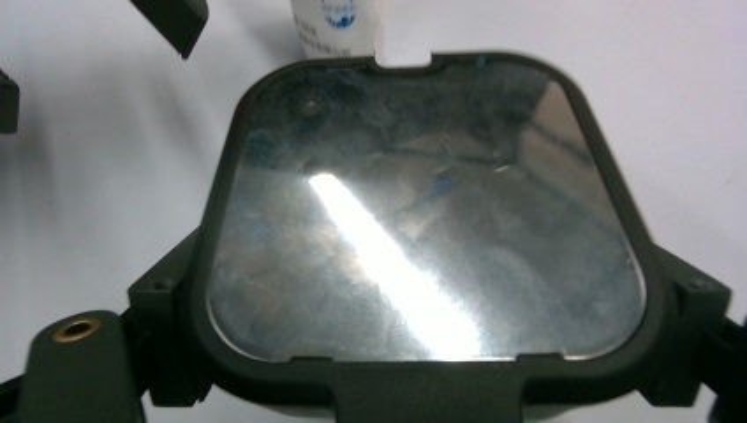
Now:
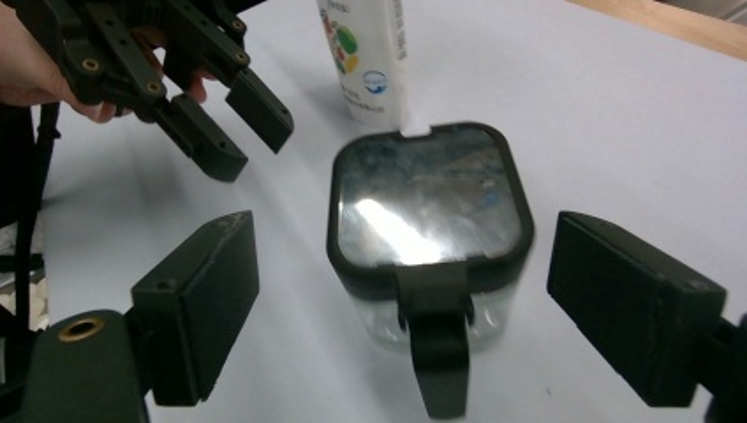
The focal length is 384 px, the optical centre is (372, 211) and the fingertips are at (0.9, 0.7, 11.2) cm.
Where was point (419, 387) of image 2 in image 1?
out of view
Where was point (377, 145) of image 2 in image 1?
[328, 78]
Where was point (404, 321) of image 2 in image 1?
out of view
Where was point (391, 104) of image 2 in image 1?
[362, 47]
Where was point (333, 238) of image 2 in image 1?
[199, 276]
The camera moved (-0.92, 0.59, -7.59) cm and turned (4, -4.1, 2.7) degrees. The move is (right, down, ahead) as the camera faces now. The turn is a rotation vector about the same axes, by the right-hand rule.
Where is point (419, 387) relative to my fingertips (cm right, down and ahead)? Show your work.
Match in image 1: out of view, so can't triangulate
Depth by eye ≈ 13.0 cm
Right of the camera = (x - centre x) * depth / focal length = (419 - 372) * 13.0 / 384 = 1.6 cm
Down from the camera = (y - centre y) * depth / focal length = (387 - 211) * 13.0 / 384 = 6.0 cm
From the fingertips = (right, down, depth) - fingertips = (1.6, 6.0, 13.0) - (0.9, 0.7, 11.2) = (0.7, 5.3, 1.8) cm
Is that point where the fingertips would close? no
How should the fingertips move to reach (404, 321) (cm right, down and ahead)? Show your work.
Match in image 1: out of view, so can't triangulate
Depth by eye ≈ 12.3 cm
Right of the camera = (x - centre x) * depth / focal length = (404 - 372) * 12.3 / 384 = 1.0 cm
Down from the camera = (y - centre y) * depth / focal length = (321 - 211) * 12.3 / 384 = 3.5 cm
From the fingertips = (right, down, depth) - fingertips = (1.0, 3.5, 12.3) - (0.9, 0.7, 11.2) = (0.1, 2.8, 1.1) cm
Is that point where the fingertips would close? no
